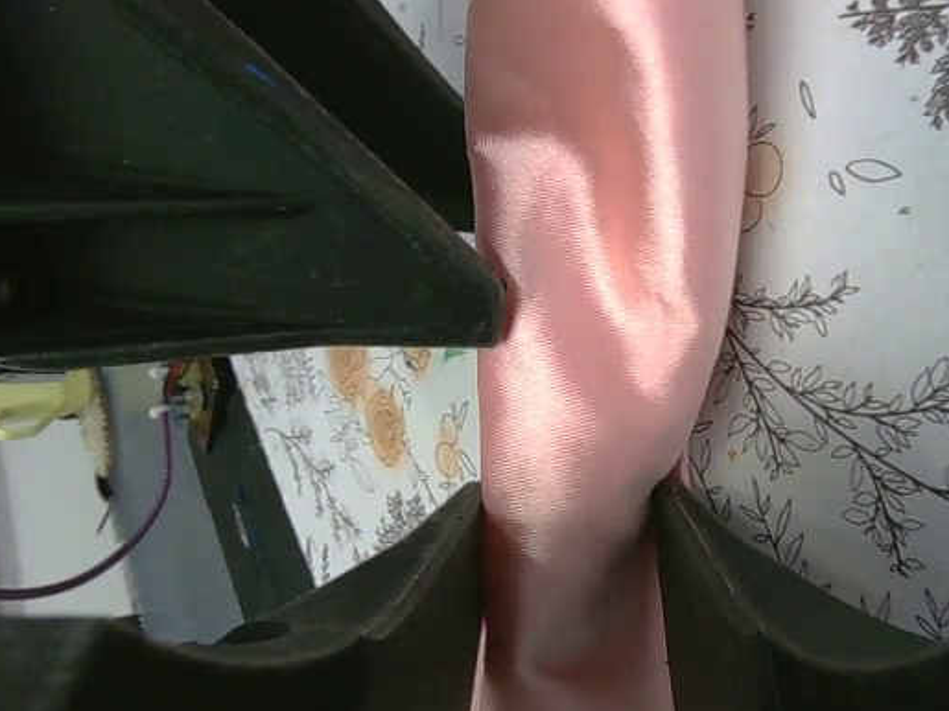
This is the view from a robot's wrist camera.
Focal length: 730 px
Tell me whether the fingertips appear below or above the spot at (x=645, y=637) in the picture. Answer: above
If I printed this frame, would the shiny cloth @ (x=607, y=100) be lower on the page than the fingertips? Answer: no
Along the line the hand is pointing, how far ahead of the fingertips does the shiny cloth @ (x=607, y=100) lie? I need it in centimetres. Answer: 2.9
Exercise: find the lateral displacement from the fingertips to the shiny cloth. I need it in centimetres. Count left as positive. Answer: -0.5
